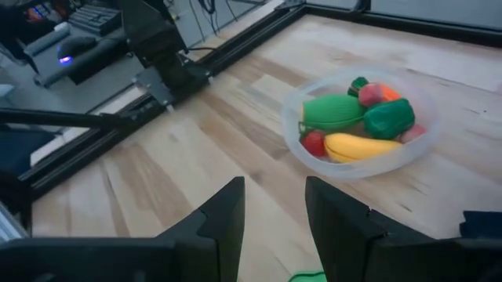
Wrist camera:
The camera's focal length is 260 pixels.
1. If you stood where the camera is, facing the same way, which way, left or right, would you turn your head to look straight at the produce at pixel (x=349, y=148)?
right
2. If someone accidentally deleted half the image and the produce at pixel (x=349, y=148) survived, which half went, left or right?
left
